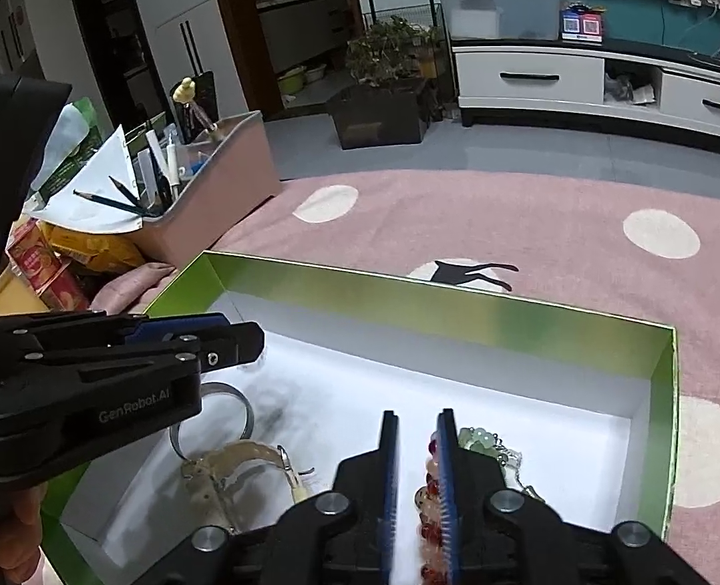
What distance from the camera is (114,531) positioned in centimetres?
19.7

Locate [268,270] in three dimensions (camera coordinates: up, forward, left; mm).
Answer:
(13, 239, 54)

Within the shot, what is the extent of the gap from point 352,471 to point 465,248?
25.6 centimetres

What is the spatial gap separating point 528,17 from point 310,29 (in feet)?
7.400

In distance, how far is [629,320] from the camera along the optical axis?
0.455ft

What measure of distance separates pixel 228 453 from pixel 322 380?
76mm

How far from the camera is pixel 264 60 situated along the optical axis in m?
2.374

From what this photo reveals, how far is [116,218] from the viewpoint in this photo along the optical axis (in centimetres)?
36.8

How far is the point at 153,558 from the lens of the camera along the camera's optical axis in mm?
181

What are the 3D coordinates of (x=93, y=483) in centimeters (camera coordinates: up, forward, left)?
(-11.2, 19.6, 17.2)

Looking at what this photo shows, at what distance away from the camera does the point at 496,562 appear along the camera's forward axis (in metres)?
0.057

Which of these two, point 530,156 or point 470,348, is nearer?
point 470,348

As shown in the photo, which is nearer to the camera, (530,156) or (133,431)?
(133,431)

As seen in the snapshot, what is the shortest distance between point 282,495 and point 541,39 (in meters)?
1.696

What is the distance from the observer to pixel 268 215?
0.441 meters

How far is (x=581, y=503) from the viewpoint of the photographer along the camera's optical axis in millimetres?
153

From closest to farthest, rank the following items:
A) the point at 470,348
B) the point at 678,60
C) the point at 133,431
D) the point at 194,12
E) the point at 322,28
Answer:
the point at 133,431 < the point at 470,348 < the point at 678,60 < the point at 194,12 < the point at 322,28

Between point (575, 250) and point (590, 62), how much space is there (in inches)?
55.87

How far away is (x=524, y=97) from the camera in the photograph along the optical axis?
4.690 feet

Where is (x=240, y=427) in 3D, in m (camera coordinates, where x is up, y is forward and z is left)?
(-0.081, 0.239, 0.076)

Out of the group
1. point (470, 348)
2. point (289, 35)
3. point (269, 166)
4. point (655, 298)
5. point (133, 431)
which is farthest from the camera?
point (289, 35)

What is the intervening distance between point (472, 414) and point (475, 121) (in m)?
1.696

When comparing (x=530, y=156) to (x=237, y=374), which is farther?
(x=530, y=156)
